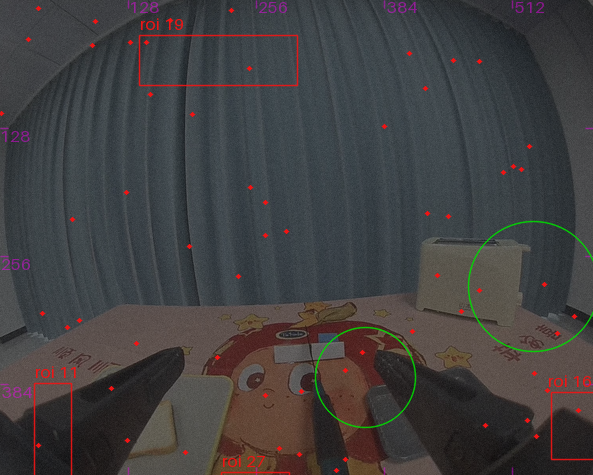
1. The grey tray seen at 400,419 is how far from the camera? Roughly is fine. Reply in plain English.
From the lens, the grey tray seen at 400,419 is about 16cm away.
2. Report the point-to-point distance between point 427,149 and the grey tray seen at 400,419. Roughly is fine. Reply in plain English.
Between point 427,149 and the grey tray seen at 400,419, the distance is 122cm.
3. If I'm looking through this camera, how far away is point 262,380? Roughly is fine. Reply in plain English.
The camera is separated from point 262,380 by 25cm.
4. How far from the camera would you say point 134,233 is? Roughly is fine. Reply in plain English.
The distance from the camera to point 134,233 is 103cm.
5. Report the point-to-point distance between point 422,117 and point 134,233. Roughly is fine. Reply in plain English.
Point 422,117 and point 134,233 are 180cm apart.
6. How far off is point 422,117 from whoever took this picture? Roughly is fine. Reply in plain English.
The distance from the camera to point 422,117 comes out to 96cm.
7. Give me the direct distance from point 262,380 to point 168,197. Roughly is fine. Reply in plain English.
The distance of point 262,380 from point 168,197 is about 105cm.
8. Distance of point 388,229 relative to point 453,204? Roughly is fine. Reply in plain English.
Measured point to point, point 453,204 and point 388,229 are 45cm apart.
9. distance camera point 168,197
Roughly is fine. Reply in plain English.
The camera is separated from point 168,197 by 97cm.
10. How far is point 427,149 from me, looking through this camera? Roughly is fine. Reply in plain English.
The distance between the lens and point 427,149 is 98cm.
